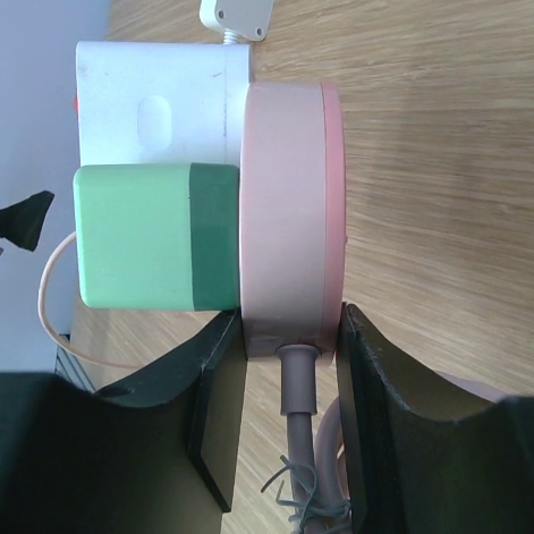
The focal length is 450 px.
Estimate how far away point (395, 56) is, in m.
0.267
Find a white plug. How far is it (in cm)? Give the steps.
Pixel: (237, 13)
Endpoints: (200, 15), (270, 15)
Size in the image = 270 − 200 = 70 px
Real size ≈ 5.8 cm
Depth = focal length × real size ÷ size in the image = 450 × 5.8 ÷ 70 = 37.3 cm
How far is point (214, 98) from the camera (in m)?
0.142
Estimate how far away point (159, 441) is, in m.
0.061
